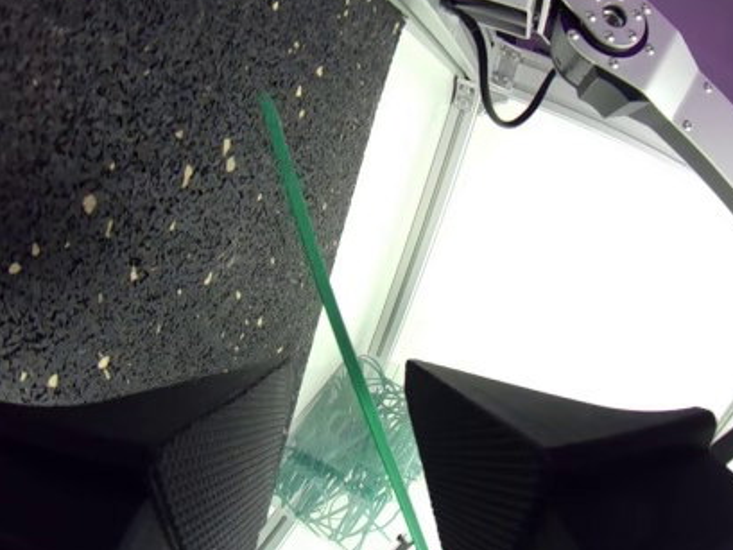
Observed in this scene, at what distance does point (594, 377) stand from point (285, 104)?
0.71 metres

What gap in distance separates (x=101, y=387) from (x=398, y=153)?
1.154ft

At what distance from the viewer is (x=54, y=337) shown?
0.09 meters

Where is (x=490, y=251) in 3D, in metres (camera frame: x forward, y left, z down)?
(0.648, -0.203, -0.037)

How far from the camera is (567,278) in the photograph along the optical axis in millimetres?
616

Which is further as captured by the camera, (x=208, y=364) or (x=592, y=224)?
(x=592, y=224)

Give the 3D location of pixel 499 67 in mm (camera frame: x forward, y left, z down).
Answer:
(498, -189, -290)

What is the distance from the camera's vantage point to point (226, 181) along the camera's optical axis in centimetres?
14.6

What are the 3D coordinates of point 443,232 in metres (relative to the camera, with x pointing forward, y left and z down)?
(0.664, -0.128, -0.071)

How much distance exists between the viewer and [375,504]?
0.39m

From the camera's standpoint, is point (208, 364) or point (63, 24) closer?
point (63, 24)

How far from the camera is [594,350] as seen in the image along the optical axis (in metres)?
0.63

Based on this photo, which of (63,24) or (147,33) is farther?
(147,33)

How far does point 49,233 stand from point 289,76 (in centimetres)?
11.2

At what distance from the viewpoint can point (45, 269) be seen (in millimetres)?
82

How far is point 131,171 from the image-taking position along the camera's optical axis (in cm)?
10.0

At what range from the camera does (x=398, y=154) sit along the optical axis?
0.41 meters

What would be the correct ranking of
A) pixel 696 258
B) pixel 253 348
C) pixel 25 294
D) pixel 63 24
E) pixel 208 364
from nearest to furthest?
pixel 63 24 < pixel 25 294 < pixel 208 364 < pixel 253 348 < pixel 696 258

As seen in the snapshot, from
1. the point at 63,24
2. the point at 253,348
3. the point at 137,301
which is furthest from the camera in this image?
the point at 253,348

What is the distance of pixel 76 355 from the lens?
102 mm

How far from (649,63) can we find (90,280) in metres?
0.26

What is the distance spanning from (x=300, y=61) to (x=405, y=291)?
551mm

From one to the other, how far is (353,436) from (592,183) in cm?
50.2
